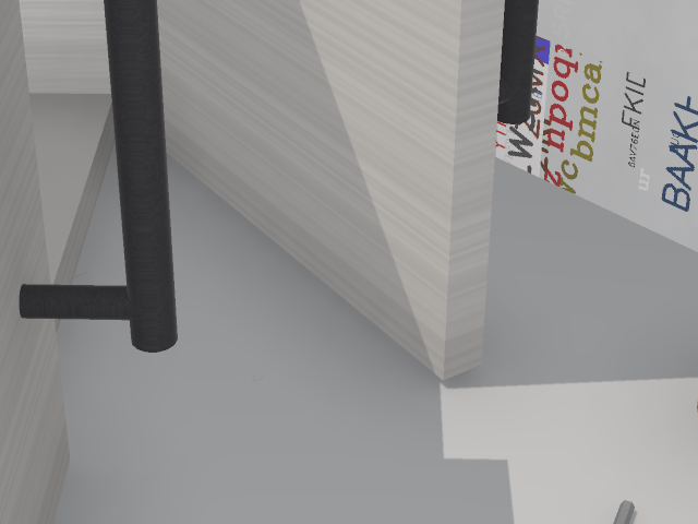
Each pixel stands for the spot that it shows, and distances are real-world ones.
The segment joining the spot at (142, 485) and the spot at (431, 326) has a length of 0.095 m.
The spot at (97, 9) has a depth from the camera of 0.565 m.
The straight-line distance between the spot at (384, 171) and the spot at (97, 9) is 0.166 m.
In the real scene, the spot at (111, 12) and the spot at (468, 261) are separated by 0.154 m, point to point.
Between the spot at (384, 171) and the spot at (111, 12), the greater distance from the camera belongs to the spot at (384, 171).
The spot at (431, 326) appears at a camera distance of 0.454 m.
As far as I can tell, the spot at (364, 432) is 0.441 m from the camera.
